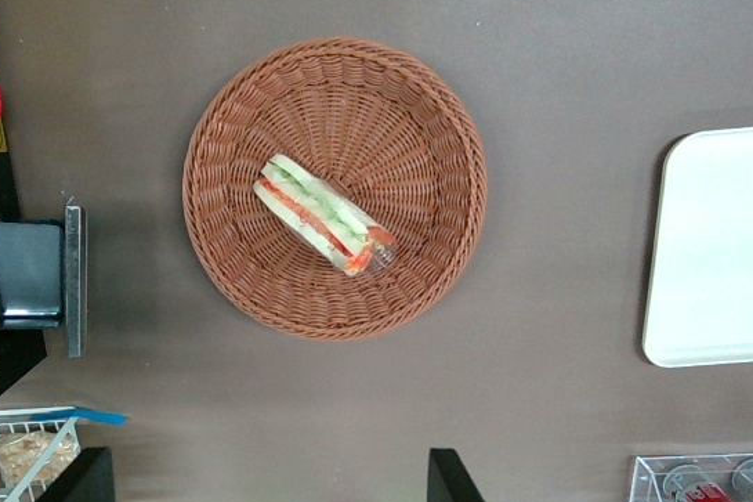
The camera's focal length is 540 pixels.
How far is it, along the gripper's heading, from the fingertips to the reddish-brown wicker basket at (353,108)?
397 millimetres.
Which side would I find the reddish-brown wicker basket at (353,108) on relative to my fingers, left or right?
Right.
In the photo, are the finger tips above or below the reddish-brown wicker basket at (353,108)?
Below.
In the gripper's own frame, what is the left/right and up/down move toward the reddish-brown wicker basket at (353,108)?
Right: 52 millimetres, up: 163 millimetres.
